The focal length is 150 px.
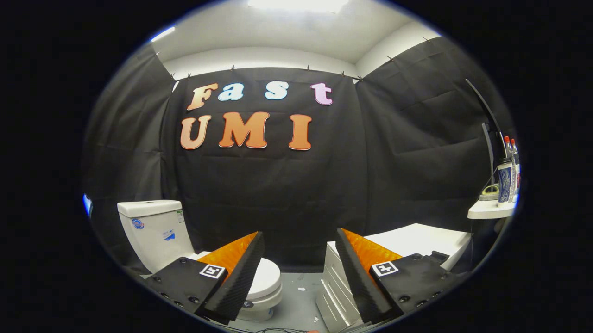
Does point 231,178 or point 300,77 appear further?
point 300,77

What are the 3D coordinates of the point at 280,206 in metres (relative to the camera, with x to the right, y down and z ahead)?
(-0.157, 0.305, 1.160)

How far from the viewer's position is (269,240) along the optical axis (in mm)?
1129

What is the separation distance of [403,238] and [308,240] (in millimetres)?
820

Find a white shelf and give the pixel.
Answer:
(488, 210)

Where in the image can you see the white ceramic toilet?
(160, 233)

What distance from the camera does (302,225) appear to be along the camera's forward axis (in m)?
1.18

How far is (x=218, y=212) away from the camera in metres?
1.09

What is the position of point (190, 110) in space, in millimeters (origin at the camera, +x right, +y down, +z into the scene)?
(-1101, -708, 1085)

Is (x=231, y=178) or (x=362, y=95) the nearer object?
(x=231, y=178)

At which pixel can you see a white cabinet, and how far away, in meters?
[417,240], 0.473 meters

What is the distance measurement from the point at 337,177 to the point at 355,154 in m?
0.29

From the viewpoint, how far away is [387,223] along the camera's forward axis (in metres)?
1.06

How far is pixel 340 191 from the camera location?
123.6cm

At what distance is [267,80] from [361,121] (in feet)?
3.41

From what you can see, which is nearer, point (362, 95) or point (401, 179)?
point (401, 179)

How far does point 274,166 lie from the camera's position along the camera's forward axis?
3.852 feet

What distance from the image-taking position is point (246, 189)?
1131mm

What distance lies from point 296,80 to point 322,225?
159.0 centimetres
